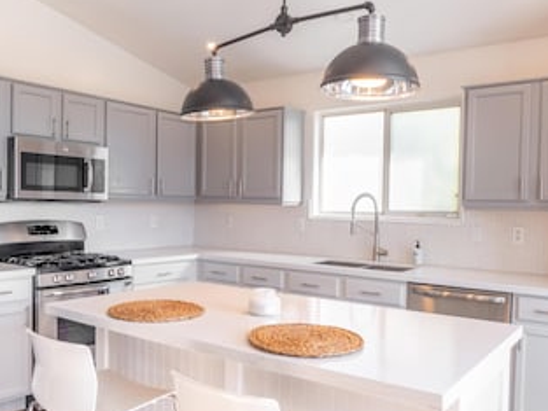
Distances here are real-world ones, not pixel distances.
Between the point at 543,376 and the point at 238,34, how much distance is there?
3025mm

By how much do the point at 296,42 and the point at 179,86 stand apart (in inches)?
57.9

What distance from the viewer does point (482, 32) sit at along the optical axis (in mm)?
3638

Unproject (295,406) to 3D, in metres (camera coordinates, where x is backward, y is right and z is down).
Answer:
(-1.80, 0.07, 0.70)

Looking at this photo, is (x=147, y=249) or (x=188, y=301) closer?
(x=188, y=301)

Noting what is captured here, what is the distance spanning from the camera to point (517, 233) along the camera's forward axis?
367 centimetres

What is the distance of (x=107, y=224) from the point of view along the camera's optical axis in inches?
178

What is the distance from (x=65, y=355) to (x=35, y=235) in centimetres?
251

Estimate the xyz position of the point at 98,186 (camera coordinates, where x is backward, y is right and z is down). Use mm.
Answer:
(-4029, -1380, -148)

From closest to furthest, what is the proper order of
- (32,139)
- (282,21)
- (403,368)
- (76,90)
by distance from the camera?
(403,368) < (282,21) < (32,139) < (76,90)

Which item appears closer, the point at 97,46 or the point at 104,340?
the point at 104,340

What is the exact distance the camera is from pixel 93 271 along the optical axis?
141 inches

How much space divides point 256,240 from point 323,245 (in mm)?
716

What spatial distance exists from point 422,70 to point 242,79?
1682 millimetres

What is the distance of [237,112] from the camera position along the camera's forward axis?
2.24 metres

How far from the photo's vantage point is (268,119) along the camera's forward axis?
4.49 metres

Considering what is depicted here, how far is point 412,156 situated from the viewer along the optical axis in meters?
4.22

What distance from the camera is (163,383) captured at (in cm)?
215

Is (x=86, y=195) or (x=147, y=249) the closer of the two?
(x=86, y=195)

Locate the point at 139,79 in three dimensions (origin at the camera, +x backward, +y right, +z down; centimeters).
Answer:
(-475, -124, -115)

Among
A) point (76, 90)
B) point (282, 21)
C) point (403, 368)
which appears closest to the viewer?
point (403, 368)

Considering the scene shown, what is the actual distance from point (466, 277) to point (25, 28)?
12.0 ft

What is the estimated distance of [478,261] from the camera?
3821 mm
